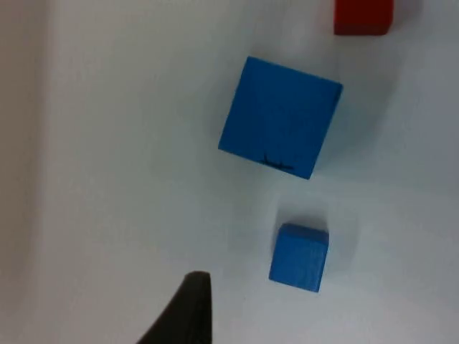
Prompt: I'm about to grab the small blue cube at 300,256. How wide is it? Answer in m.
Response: About 0.031 m

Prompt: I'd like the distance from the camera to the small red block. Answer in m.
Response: About 0.244 m

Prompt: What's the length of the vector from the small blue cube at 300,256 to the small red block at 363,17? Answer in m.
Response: About 0.140 m

